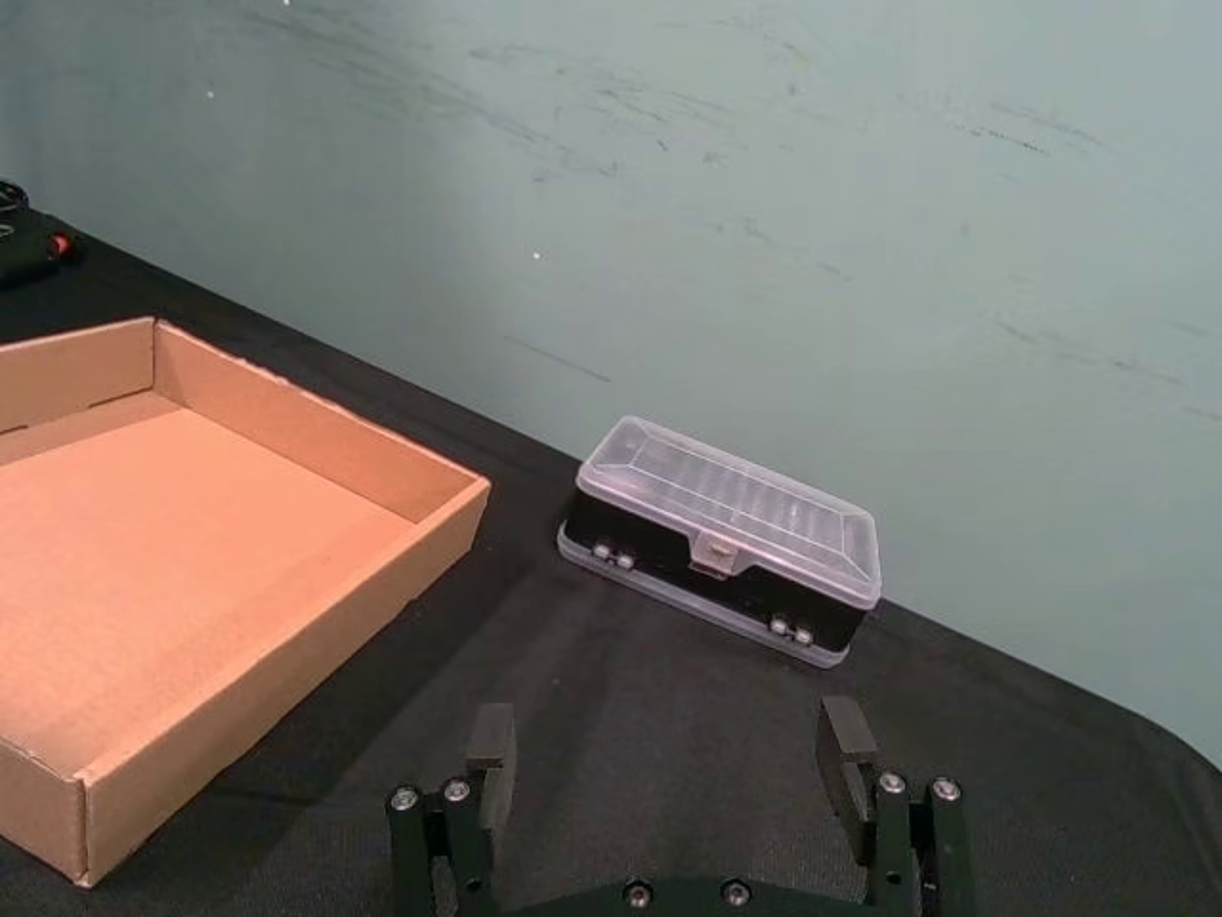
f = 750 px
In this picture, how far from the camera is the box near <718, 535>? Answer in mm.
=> 354 millimetres
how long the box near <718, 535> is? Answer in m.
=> 0.153 metres
